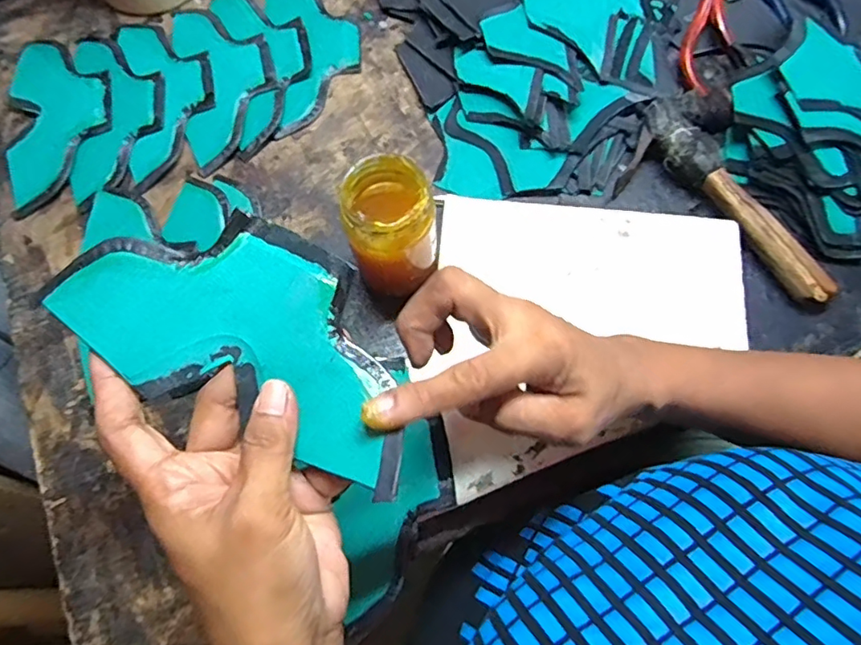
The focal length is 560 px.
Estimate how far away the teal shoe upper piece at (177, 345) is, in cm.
24.5
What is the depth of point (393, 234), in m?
0.356
